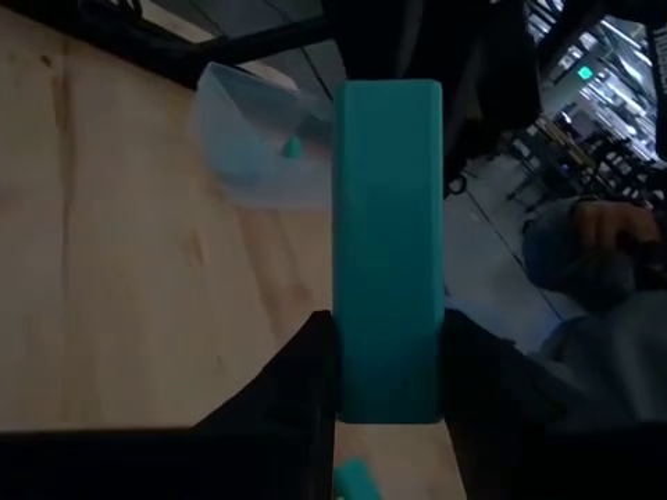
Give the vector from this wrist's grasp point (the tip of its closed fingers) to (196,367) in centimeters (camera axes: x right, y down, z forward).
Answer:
(-9.5, 5.0, 16.1)

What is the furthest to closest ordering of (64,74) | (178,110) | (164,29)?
(164,29)
(178,110)
(64,74)

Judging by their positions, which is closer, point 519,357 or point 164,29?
point 519,357

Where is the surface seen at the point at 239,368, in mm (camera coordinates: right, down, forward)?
(-60, 76, 289)

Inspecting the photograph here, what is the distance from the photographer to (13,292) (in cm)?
23.3

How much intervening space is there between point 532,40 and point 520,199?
14.515ft

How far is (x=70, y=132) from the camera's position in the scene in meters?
0.334

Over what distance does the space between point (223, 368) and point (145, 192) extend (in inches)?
5.96

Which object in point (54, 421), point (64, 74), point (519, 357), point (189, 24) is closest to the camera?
point (519, 357)

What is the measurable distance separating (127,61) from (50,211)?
23.7 centimetres

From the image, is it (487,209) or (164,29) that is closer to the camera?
(164,29)

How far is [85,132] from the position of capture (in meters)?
0.344

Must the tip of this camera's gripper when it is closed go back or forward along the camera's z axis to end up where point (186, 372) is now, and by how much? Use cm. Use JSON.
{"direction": "forward", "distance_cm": 15.5}

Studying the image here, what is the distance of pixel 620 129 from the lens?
3.795m

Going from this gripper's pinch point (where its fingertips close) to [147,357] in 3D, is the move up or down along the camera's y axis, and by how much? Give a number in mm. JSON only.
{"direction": "down", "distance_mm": 40}

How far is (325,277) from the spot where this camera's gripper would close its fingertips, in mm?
309

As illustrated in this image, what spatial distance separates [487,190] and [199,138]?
420.9cm

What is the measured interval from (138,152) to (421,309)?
0.337 m

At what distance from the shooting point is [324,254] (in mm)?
441

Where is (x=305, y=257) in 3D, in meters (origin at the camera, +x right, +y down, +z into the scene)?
(-0.026, 0.007, 0.417)

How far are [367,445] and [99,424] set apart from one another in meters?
0.175

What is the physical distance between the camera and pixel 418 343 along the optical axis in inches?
3.74

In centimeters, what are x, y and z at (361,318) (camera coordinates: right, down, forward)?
(0.6, 1.5, 9.6)

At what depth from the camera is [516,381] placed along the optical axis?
69 millimetres

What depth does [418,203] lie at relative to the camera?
98mm

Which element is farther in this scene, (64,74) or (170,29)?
(170,29)

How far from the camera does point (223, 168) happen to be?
1.321 feet
